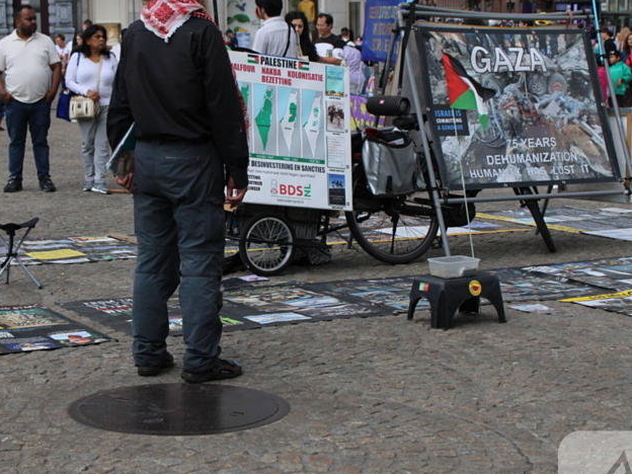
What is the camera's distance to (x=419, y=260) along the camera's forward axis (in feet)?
30.3

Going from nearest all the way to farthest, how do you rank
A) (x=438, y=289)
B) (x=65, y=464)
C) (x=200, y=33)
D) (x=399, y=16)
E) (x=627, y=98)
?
(x=65, y=464) → (x=200, y=33) → (x=438, y=289) → (x=399, y=16) → (x=627, y=98)

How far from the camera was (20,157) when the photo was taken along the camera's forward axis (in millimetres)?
12704

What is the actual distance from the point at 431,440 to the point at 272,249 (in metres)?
3.96

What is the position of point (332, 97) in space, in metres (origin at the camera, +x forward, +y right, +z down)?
(8.65, 0.12, -0.97)

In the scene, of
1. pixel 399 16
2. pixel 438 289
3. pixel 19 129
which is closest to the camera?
pixel 438 289

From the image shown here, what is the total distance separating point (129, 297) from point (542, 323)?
252cm

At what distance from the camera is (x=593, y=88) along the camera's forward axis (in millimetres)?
9518

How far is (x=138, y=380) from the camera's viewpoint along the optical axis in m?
5.66

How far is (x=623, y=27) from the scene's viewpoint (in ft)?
79.9

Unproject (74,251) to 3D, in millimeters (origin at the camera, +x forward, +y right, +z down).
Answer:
(9213, -1815, 110)

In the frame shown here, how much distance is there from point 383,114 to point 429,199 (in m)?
0.83

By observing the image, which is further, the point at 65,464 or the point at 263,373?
the point at 263,373

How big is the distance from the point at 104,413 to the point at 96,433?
258mm

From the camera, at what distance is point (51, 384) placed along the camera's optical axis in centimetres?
552

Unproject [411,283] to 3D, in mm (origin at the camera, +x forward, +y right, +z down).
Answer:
(8072, 623, 301)

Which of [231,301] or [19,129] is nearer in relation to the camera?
[231,301]

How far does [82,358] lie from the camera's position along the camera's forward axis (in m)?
6.05

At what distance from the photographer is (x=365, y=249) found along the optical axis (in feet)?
29.7

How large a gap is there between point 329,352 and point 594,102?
4.24 meters

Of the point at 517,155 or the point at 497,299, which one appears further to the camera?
the point at 517,155

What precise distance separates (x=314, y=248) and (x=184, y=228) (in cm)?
312

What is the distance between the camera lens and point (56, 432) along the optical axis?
479 cm
